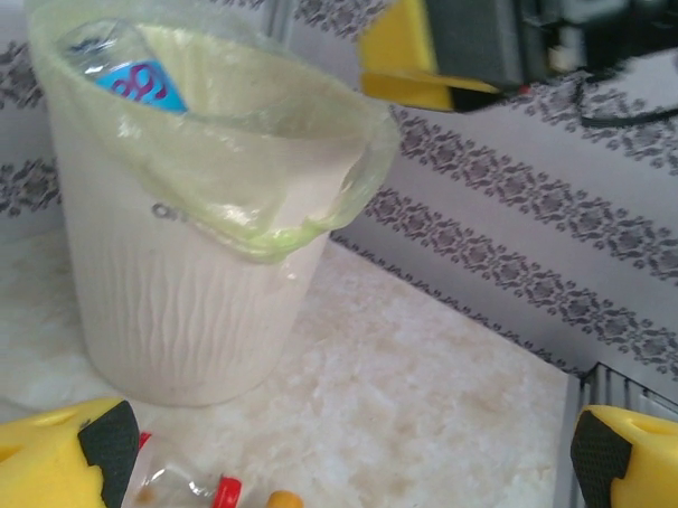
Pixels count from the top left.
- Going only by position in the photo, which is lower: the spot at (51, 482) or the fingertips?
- In the photo, the spot at (51, 482) appears lower than the fingertips.
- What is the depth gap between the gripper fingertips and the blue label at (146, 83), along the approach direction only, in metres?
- 0.252 metres more.
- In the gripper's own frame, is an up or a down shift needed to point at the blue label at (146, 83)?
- Go up.
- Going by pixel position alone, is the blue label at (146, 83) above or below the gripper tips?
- In the frame, the blue label at (146, 83) is above the gripper tips.
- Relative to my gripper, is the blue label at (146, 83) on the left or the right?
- Should be left.
